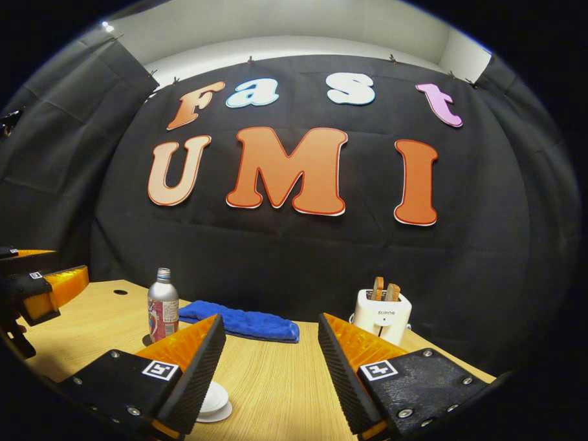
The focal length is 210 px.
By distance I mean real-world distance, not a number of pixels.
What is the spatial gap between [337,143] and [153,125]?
882 millimetres

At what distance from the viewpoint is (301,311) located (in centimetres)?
57.1

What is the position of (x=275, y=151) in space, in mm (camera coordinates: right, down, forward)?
(-51, -238, 594)

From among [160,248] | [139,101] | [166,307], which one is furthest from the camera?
[139,101]

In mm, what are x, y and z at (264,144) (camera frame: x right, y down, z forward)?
(-86, -272, 603)

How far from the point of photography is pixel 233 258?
595 mm

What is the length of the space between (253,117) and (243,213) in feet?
1.296

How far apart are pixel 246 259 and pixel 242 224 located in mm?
119

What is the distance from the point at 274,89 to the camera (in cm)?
65.1

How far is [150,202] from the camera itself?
0.648 meters

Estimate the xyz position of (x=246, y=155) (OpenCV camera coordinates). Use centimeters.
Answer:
(-14.5, -23.6, 61.2)

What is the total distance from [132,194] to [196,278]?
1.651ft

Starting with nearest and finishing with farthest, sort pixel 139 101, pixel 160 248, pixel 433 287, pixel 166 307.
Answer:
pixel 166 307
pixel 433 287
pixel 160 248
pixel 139 101

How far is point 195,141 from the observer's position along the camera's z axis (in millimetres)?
660

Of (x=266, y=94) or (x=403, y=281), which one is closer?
(x=403, y=281)

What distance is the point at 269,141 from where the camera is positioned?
23.67 inches

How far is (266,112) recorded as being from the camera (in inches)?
24.84

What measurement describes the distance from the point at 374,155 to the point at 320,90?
36.0 centimetres

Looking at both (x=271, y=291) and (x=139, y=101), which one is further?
(x=139, y=101)

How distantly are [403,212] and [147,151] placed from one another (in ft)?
3.377

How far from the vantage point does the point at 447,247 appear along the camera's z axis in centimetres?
47.7

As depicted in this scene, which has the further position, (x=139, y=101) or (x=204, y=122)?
(x=139, y=101)

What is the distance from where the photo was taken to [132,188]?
0.676m
